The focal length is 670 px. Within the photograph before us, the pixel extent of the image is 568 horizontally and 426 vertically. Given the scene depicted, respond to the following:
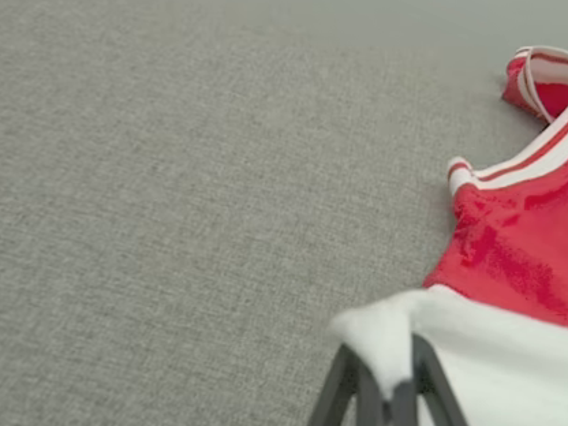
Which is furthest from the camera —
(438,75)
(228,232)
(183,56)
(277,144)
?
(438,75)

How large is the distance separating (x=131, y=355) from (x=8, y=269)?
0.045 meters

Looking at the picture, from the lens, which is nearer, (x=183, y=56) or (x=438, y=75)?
(x=183, y=56)

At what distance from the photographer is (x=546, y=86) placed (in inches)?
13.55

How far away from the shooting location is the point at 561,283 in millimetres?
210

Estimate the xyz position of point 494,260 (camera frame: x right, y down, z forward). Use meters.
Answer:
(0.074, 0.016, 0.224)

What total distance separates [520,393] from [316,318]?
83 mm

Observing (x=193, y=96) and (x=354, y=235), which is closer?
(x=354, y=235)

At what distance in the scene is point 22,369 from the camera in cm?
17.3

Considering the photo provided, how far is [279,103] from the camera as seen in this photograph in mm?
297

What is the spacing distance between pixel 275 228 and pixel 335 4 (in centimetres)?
24.1

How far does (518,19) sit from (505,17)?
0.044 ft

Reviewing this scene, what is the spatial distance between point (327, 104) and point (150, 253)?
126 millimetres

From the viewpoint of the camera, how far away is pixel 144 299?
195mm

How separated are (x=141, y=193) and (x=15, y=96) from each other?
69mm

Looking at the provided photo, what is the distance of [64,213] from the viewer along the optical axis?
0.716 ft

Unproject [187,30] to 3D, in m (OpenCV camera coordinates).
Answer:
(-0.042, -0.084, 0.339)

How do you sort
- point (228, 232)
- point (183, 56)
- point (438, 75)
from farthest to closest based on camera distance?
point (438, 75), point (183, 56), point (228, 232)

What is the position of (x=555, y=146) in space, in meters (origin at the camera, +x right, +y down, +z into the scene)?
(0.116, -0.029, 0.275)

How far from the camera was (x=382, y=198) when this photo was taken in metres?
0.253

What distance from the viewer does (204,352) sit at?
184 millimetres

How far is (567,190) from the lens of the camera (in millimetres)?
267

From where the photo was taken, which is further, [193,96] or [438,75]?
[438,75]
